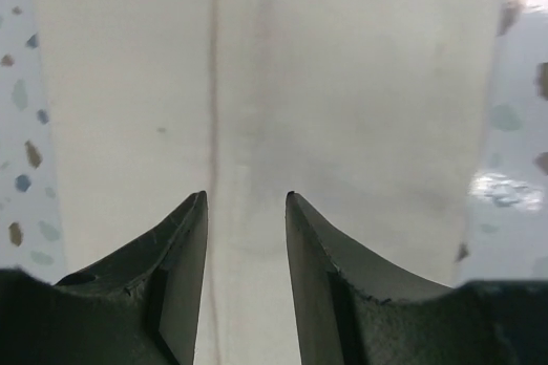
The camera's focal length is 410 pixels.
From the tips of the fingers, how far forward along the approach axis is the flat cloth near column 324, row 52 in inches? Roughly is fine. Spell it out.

Four inches

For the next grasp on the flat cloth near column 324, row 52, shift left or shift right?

Right

